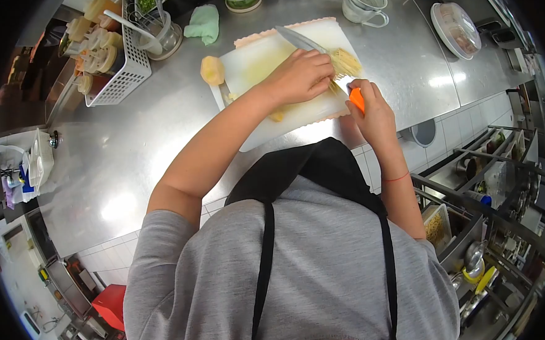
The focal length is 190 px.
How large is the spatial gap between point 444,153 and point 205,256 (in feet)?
6.322

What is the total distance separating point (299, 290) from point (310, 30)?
452 millimetres

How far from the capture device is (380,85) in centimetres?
34.8

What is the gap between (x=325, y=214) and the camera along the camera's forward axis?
179 mm

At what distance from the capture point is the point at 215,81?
0.319m

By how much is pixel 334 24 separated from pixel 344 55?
9.8 centimetres

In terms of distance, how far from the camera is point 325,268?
0.137m

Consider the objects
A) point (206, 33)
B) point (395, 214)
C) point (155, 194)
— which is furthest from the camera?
point (206, 33)

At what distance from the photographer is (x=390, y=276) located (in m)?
0.123

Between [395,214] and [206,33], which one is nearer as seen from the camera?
[395,214]

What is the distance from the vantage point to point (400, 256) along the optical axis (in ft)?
0.447

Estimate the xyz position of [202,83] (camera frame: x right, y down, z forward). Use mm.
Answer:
(-154, -189, 364)

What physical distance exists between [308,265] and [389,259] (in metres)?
0.077

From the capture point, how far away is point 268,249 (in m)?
0.148

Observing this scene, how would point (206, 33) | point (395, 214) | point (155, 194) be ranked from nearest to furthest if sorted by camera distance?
point (155, 194) → point (395, 214) → point (206, 33)

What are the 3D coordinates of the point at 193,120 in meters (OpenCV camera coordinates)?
(-0.170, -0.108, 0.376)

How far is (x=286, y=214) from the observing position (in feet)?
0.591

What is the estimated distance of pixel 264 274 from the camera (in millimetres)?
133

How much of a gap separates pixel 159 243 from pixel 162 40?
16.28 inches

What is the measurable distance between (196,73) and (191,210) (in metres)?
0.309

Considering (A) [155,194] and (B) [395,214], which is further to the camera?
(B) [395,214]

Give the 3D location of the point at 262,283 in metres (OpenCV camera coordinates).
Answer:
(-0.008, 0.088, 0.128)
